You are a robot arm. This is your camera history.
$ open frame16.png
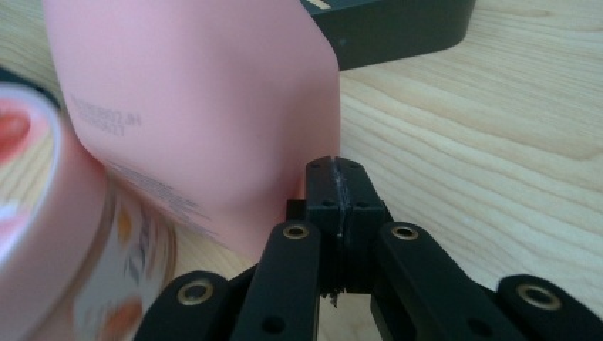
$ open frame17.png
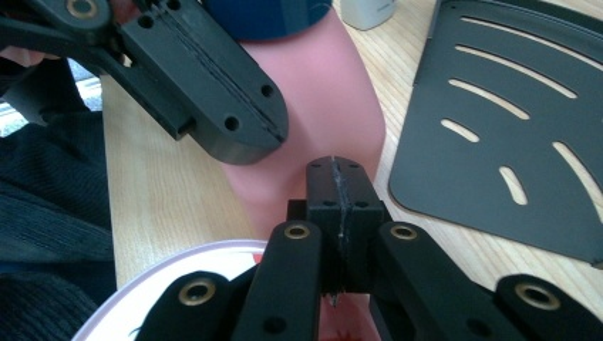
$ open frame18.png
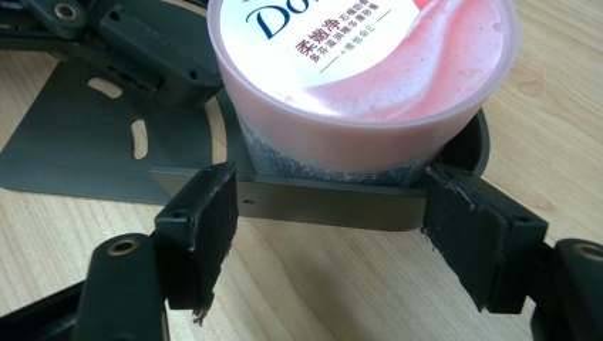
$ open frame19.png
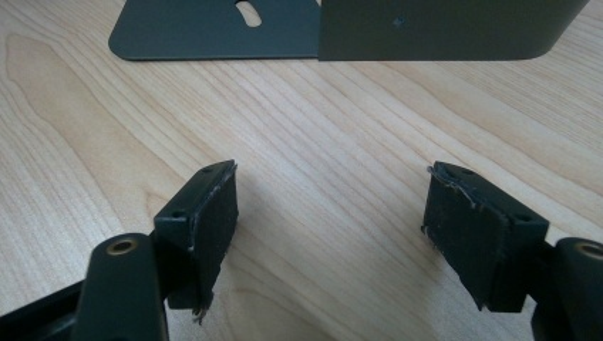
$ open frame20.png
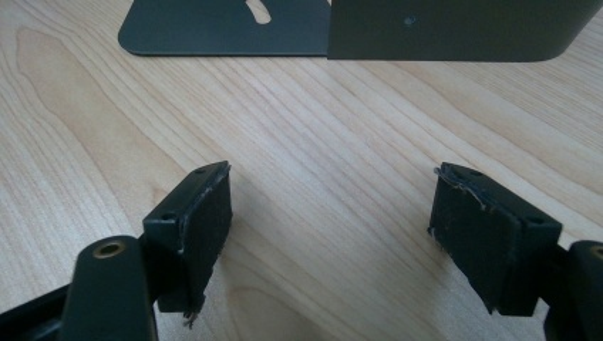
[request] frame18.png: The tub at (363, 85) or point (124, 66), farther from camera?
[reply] Point (124, 66).
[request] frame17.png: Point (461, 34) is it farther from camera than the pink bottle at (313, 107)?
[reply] Yes.
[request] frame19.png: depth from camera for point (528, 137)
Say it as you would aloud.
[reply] One hundred twenty-four millimetres.
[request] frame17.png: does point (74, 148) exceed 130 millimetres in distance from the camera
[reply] Yes.
